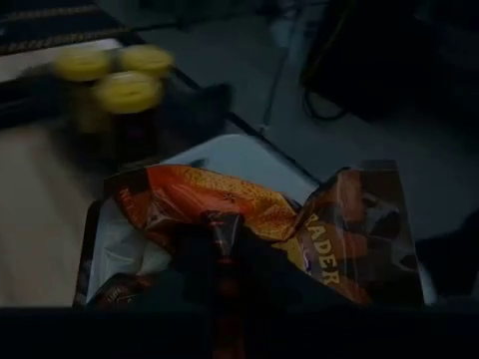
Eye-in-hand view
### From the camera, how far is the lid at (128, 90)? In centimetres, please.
28.9 cm

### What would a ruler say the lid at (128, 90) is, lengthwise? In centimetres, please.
6.0 cm

